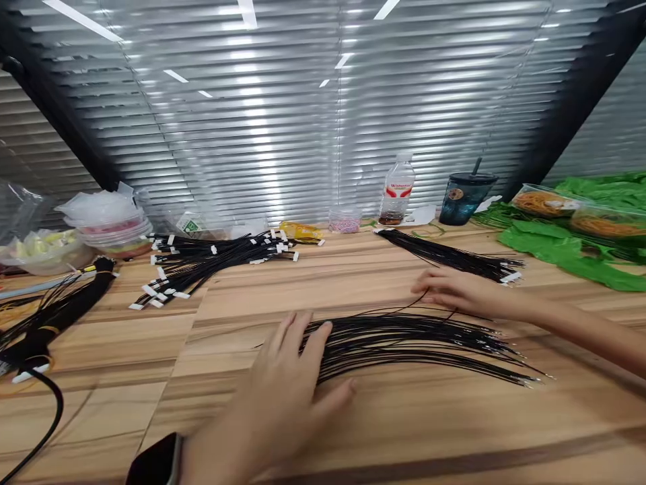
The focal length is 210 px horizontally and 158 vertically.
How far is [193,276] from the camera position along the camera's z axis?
1.262 feet

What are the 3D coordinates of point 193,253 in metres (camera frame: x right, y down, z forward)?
(-0.294, 0.032, 0.447)

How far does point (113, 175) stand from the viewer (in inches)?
16.76

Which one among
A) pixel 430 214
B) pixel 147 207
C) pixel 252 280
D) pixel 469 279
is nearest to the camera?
pixel 469 279

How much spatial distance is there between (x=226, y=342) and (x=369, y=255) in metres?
0.320

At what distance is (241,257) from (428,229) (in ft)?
1.504

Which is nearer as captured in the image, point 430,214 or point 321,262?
point 321,262

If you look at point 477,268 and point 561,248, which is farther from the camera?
point 561,248

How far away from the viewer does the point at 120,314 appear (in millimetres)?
304

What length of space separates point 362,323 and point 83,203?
0.595 meters

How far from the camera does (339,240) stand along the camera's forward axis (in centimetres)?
51.9

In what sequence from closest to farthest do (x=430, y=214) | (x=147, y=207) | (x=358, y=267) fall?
(x=358, y=267) < (x=147, y=207) < (x=430, y=214)

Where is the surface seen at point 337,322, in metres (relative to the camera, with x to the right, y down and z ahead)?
(0.018, 0.145, 0.295)

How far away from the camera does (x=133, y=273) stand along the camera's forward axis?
15.65 inches

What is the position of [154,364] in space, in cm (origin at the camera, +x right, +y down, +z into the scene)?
(-20.7, 19.9, 23.9)

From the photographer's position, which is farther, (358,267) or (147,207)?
(147,207)

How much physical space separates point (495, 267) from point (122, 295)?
665 mm

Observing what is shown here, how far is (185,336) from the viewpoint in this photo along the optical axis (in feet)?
0.891

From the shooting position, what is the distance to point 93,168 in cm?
39.9

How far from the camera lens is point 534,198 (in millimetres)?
579

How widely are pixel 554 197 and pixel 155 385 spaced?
867 mm

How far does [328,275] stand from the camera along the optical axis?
0.387 m

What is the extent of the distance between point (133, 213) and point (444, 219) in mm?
764
